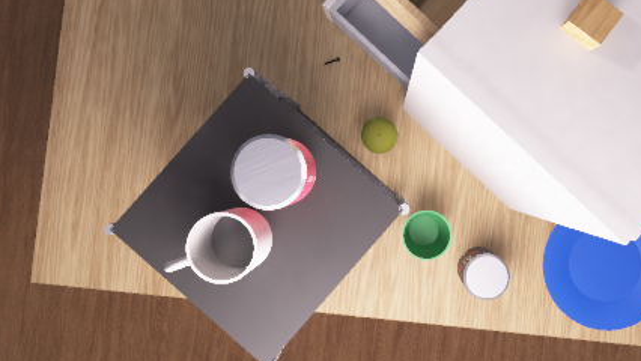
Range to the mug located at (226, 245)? 851 mm
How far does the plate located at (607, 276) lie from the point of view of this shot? 1260 mm
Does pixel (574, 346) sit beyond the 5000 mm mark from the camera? no
